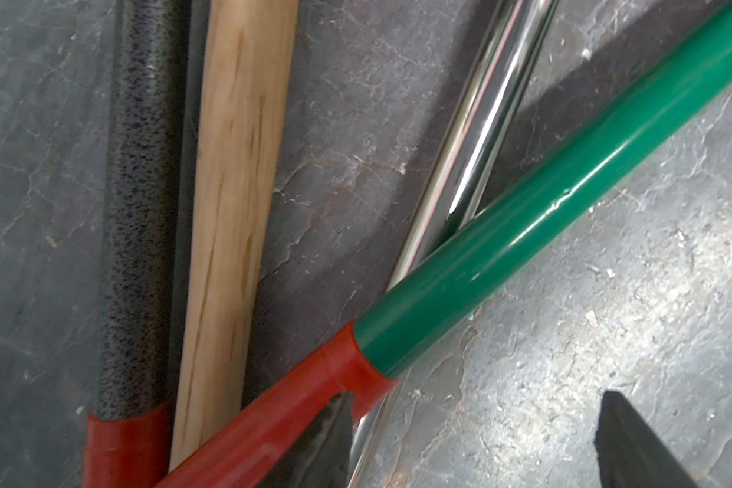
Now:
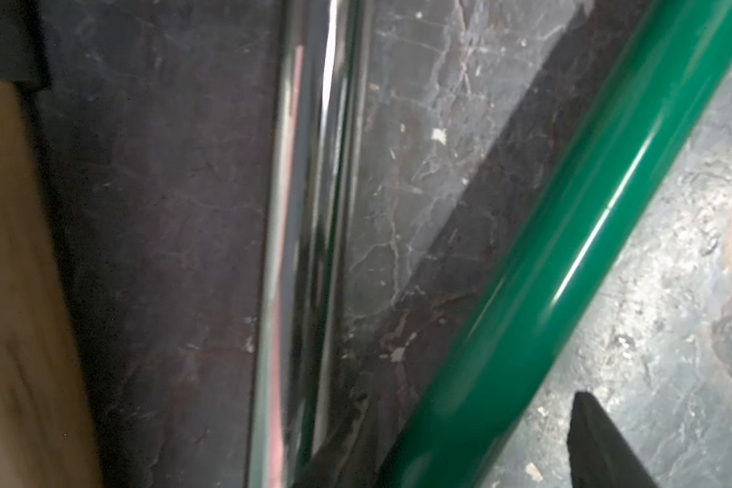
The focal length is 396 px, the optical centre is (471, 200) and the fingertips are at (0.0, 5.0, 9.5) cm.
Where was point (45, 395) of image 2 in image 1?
[265, 148]
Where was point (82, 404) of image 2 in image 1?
[274, 171]
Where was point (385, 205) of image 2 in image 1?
[535, 91]
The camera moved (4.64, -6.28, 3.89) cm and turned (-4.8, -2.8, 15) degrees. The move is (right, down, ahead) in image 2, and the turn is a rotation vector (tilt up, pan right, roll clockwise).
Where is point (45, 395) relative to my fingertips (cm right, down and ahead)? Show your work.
Match in image 1: (265, 148)
Lens distortion: small
Corrected for the turn = (265, 148) rotated by (4.8, 2.8, -15) degrees = (277, 168)
Disparity in x = 277 − 45 = 232 px
Pixels from centre = 277 − 471 = -194 px
Depth = (focal length × move right − pixels from centre × move ahead) / disparity = (396 × 4.64 − (-194) × 3.89) / 232 = (1837.44 − (-754.66)) / 232 = 2592.1 / 232 = 11.2 cm
Right of the camera ≈ -12.1 cm
Down from the camera ≈ 5.2 cm
Offset = (right, down, depth) − fingertips = (-12.1, 5.2, 11.2) − (0.0, 5.0, 9.5) = (-12.1, 0.2, 1.7) cm
Is that point where the fingertips would close? no
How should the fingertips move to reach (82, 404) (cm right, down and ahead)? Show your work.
Match in image 1: (274, 171)
Lens distortion: small
Corrected for the turn = (274, 171) rotated by (4.8, 2.8, -15) degrees = (292, 188)
Disparity in y = 188 − 404 = -216 px
Pixels from centre = 188 − 200 = -12 px
Depth = (focal length × move down − pixels from centre × move ahead) / disparity = (396 × (-6.28) − (-12) × 3.89) / (-216) = (-2486.88 − (-46.68)) / (-216) = -2440.2 / (-216) = 11.3 cm
Right of the camera ≈ -11.1 cm
Down from the camera ≈ 5.5 cm
Offset = (right, down, depth) − fingertips = (-11.1, 5.5, 11.3) − (0.0, 5.0, 9.5) = (-11.1, 0.5, 1.8) cm
Is that point where the fingertips would close? no
